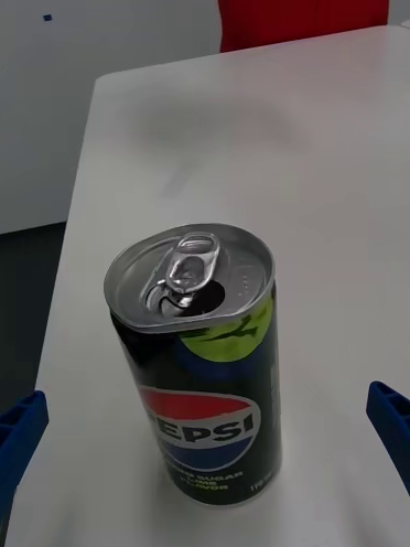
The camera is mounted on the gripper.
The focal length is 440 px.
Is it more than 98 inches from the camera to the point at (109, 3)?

No

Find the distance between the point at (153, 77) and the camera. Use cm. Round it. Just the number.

74

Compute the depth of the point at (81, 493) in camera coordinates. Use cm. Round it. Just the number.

18

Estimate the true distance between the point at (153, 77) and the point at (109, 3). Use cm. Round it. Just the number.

94

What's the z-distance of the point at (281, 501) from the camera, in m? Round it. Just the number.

0.17

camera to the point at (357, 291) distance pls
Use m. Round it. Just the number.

0.26

